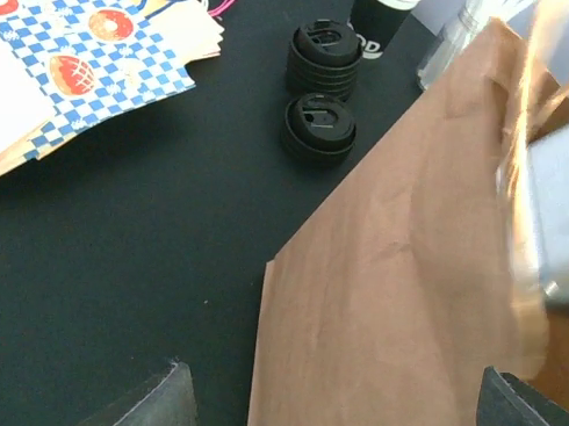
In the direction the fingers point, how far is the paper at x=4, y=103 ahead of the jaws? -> 31 cm
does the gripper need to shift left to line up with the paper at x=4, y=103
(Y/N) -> Y
